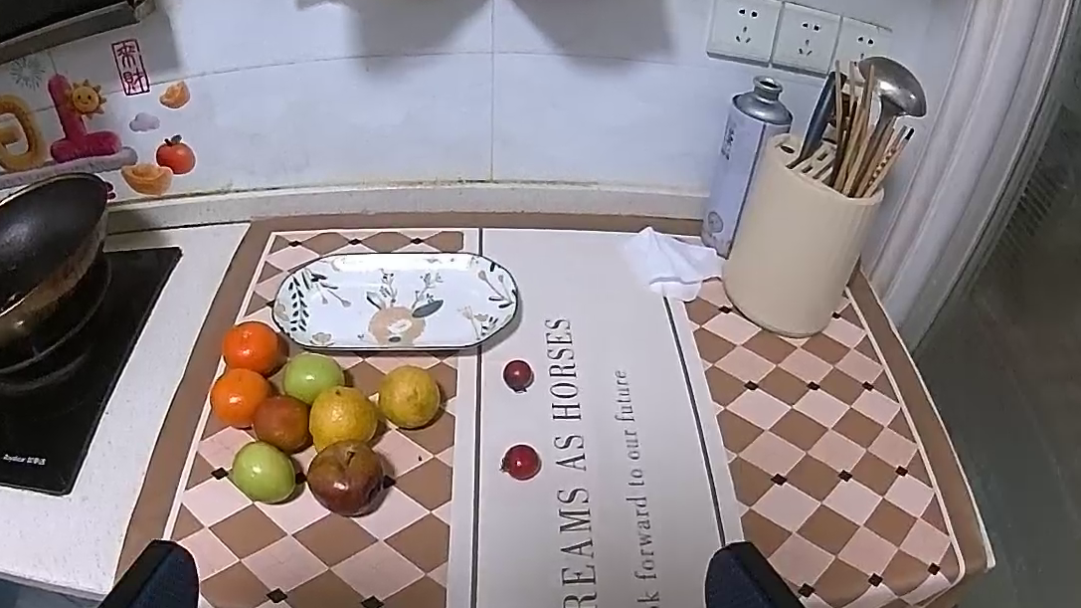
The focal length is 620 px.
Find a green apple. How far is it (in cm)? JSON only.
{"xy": [264, 469], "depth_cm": 52.1}
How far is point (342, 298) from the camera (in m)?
0.710
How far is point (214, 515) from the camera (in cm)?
53.3
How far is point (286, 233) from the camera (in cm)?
81.1
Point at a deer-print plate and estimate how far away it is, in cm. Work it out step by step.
Position in the image: (368, 299)
Edge pixels: (272, 302), (517, 302)
Size in pixels = 517 - 272 = 245 px
Real size ~ 27.8 cm
Depth = focal length * real size / size in pixels = 620 * 27.8 / 245 = 70.4 cm
